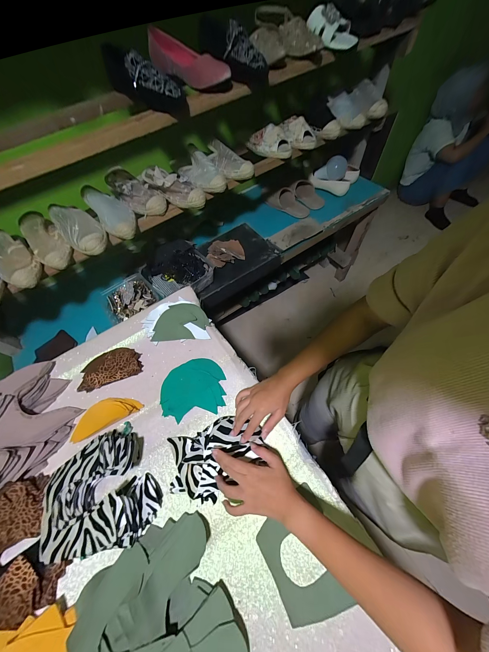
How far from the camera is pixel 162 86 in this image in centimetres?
44.8

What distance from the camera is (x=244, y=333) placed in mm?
1337

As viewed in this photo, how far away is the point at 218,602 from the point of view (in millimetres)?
337

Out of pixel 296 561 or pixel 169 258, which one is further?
pixel 169 258

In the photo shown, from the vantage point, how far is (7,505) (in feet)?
1.304

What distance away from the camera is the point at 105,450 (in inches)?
15.91

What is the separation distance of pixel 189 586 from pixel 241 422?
0.252 metres

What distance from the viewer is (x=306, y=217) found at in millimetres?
906

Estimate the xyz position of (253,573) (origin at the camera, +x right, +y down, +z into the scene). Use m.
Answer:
(0.014, 0.398, 0.363)

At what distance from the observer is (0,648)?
325 mm

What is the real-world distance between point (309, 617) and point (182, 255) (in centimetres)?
83.2

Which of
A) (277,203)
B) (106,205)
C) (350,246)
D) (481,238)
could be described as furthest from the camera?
(350,246)

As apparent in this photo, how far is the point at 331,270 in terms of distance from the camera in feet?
5.015

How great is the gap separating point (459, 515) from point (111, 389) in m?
0.579

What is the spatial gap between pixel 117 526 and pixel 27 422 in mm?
289

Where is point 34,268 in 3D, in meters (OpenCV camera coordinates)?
(-0.482, -0.132, 0.519)

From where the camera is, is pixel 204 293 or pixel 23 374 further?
pixel 204 293

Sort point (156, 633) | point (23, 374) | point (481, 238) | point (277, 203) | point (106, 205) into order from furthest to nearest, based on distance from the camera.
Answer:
point (277, 203), point (106, 205), point (23, 374), point (156, 633), point (481, 238)

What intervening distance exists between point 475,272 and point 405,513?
0.304 metres

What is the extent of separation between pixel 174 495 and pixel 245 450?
151 mm

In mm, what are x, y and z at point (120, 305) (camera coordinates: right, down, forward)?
(-398, -65, 727)

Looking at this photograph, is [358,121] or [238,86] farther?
[358,121]

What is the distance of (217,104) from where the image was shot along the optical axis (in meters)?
0.504
